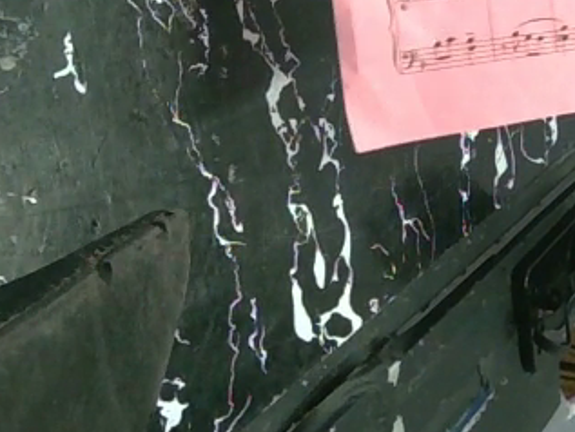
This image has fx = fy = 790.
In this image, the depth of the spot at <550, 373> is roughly 49.8 cm.
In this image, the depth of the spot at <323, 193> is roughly 30.4 cm.
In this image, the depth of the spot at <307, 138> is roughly 29.3 cm.
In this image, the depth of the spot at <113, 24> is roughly 22.5 cm.
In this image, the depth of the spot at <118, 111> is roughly 22.9 cm.
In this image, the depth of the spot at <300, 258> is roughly 29.7 cm.
